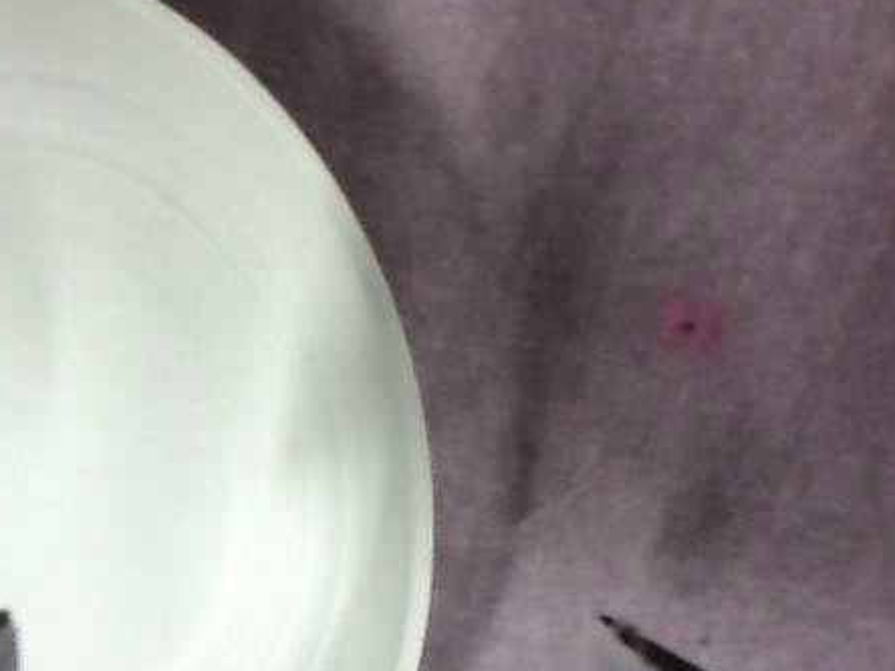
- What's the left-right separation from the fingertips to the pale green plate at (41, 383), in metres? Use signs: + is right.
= -0.059
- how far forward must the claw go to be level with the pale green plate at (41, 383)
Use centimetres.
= 7.2
